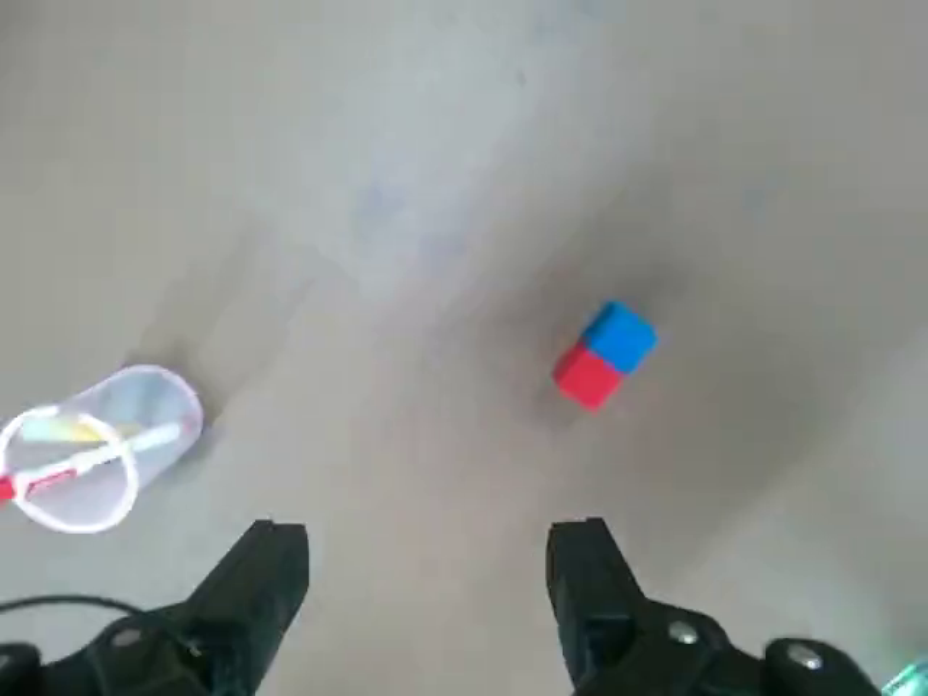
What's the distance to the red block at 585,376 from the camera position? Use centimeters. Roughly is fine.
Approximately 40 cm.
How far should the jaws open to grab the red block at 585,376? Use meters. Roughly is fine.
It measures about 0.04 m.
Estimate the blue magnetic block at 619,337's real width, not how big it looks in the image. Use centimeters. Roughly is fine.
It's about 5 cm across.
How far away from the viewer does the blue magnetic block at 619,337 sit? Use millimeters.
Its depth is about 389 mm.
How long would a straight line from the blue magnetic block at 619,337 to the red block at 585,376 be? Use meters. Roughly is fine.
Close to 0.04 m.
